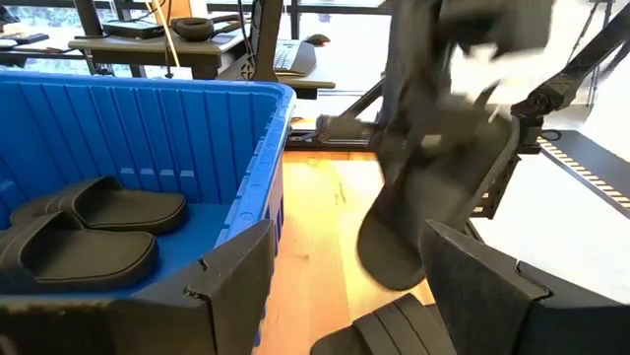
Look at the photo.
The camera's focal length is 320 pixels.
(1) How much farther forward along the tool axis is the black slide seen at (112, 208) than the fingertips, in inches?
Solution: 10.0 inches
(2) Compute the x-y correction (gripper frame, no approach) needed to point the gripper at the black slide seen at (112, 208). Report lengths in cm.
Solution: 26.2 centimetres to the left, then 10.8 centimetres down
